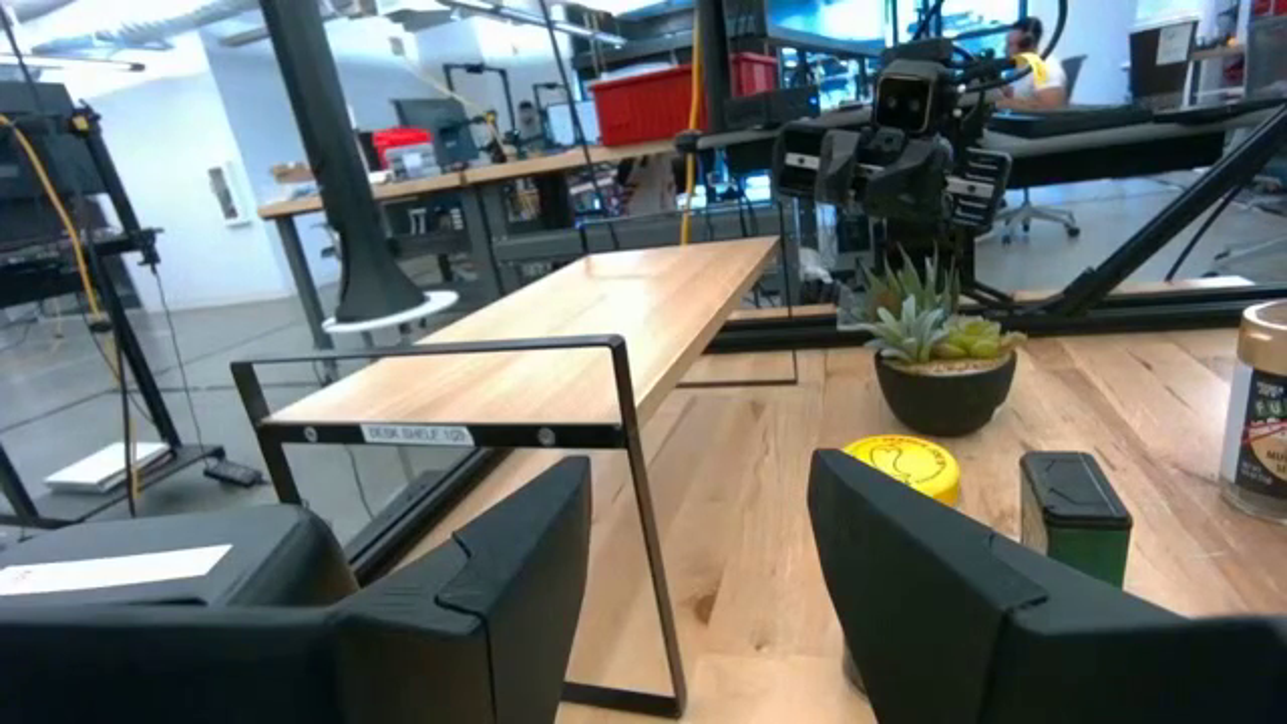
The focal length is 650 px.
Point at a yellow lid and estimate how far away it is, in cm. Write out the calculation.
Pixel: (909, 459)
Opposite edges: (870, 439), (958, 483)
Apparent span = √((958 - 870)² + (483 - 439)²) = 98 px
Actual span ≈ 4.0 cm
Depth = focal length · actual span / apparent span = 650 · 4.0 / 98 = 26.5 cm
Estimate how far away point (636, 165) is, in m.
2.904
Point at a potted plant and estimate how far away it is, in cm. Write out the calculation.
Pixel: (946, 350)
Opposite edges: (868, 290), (994, 409)
Apparent span = √((994 - 868)² + (409 - 290)²) = 173 px
Actual span ≈ 13.0 cm
Depth = focal length · actual span / apparent span = 650 · 13.0 / 173 = 48.8 cm
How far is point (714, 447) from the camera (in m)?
0.542
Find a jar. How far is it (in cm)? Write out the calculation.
Pixel: (1253, 455)
Opposite edges: (1253, 306), (1253, 513)
Apparent span = 513 - 306 = 207 px
Actual span ≈ 11.6 cm
Depth = focal length · actual span / apparent span = 650 · 11.6 / 207 = 36.4 cm
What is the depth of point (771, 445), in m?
0.531
